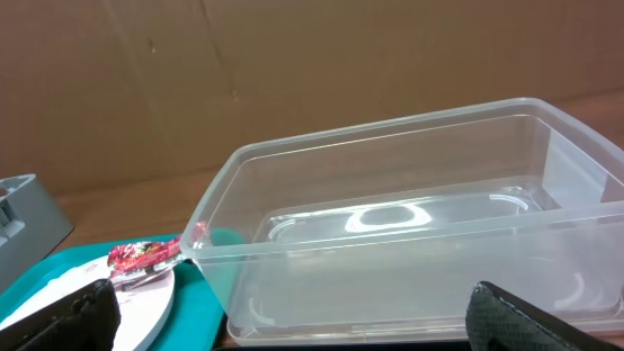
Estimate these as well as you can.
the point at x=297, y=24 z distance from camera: 54.8 centimetres.
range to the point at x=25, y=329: 6.4 centimetres.
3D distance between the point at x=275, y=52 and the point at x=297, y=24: 5.5 centimetres.
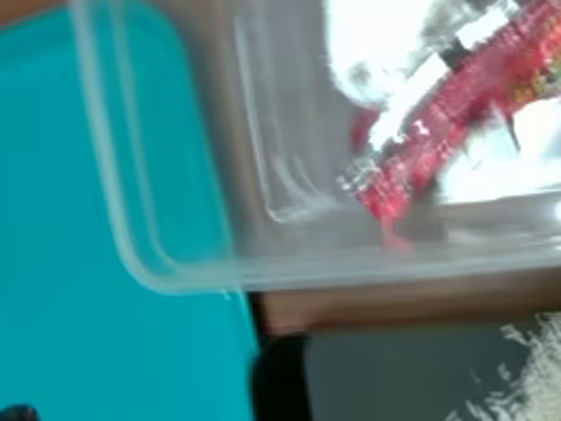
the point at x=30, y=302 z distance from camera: 42.7 centimetres.
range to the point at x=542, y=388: 30.0 centimetres.
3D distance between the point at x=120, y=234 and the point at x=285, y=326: 12.4 centimetres.
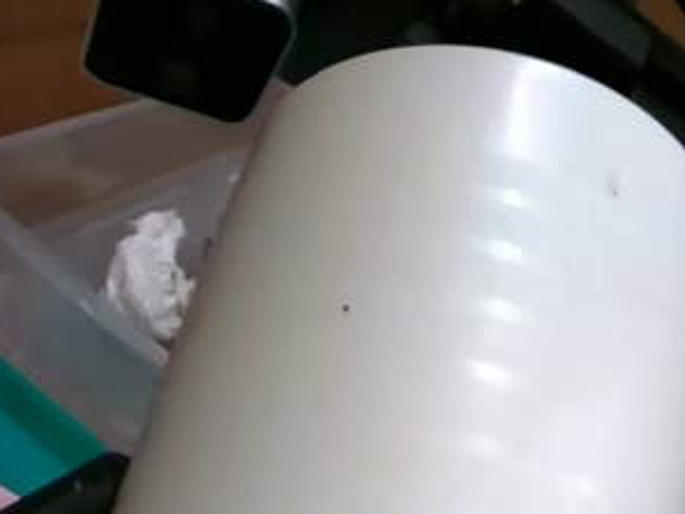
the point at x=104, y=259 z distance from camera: 55.1 centimetres.
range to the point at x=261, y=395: 7.9 centimetres.
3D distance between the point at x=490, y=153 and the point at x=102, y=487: 5.9 centimetres.
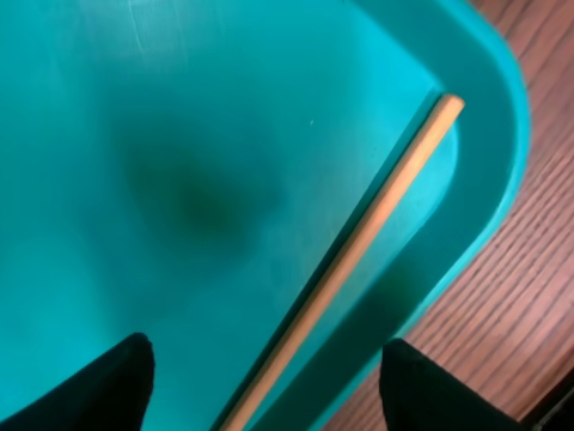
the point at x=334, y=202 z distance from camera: 14.0 centimetres.
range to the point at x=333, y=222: 14.2 centimetres.
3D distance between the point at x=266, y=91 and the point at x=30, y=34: 7.0 centimetres.
